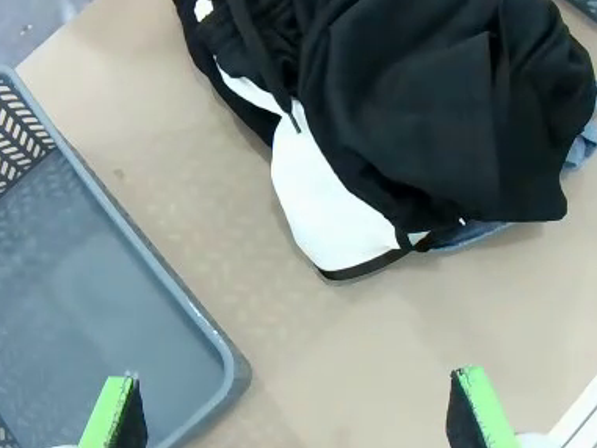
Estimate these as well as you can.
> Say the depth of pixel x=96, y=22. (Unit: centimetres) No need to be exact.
53 centimetres
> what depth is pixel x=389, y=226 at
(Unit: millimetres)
398 millimetres
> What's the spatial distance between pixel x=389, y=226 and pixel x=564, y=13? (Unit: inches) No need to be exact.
12 inches
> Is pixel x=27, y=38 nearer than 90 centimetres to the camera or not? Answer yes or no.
no
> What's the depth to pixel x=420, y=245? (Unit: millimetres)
409 millimetres
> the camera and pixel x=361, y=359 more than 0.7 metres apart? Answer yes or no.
no
